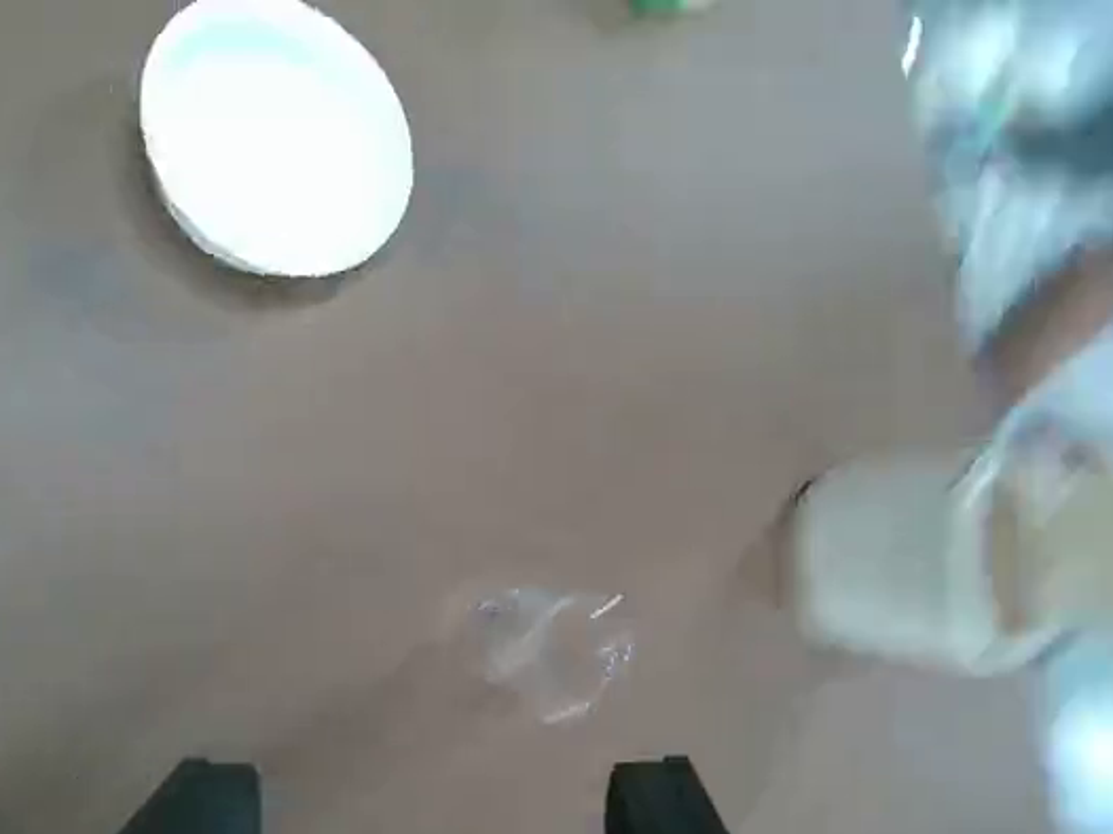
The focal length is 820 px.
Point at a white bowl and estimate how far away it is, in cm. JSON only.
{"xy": [276, 128], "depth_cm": 37.2}
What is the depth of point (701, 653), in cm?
51.0
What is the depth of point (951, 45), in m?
0.650
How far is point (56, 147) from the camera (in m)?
0.344
